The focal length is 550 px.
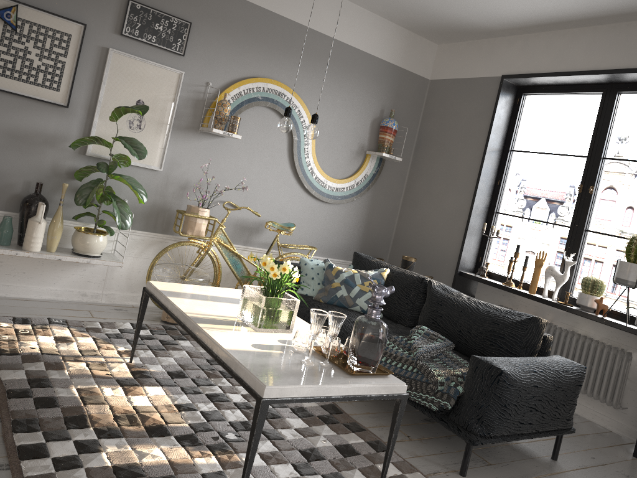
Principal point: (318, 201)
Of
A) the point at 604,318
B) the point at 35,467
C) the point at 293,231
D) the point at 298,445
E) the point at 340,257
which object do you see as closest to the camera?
the point at 35,467

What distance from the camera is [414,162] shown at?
19.0 ft

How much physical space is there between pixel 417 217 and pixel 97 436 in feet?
12.8

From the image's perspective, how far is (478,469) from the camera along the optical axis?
9.40ft

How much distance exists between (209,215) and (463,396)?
7.96 feet

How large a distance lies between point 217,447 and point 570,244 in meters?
3.28

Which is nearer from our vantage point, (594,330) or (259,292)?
(259,292)

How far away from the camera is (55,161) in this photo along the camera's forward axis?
155 inches

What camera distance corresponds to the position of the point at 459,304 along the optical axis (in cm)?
362

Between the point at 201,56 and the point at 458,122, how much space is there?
253cm

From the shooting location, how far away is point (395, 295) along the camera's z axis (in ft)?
13.4

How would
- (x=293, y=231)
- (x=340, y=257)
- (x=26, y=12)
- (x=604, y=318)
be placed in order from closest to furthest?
(x=26, y=12) < (x=604, y=318) < (x=293, y=231) < (x=340, y=257)

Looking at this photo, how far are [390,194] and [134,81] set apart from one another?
2.81 meters

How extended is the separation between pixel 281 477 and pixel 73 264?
255cm

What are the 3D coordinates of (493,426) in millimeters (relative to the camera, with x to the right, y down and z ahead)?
(872, 1118, 2739)

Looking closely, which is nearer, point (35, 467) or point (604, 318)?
point (35, 467)

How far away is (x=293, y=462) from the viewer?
2470 millimetres

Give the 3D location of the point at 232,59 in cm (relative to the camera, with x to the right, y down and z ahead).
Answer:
(-72, -118, 457)

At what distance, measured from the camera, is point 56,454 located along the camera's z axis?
2.10m

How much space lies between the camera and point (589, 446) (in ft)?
11.8

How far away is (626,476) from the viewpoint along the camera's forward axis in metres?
3.23

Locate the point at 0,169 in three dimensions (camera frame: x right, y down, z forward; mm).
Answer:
(-2175, -217, 3763)

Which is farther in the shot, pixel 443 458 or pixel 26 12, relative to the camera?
pixel 26 12
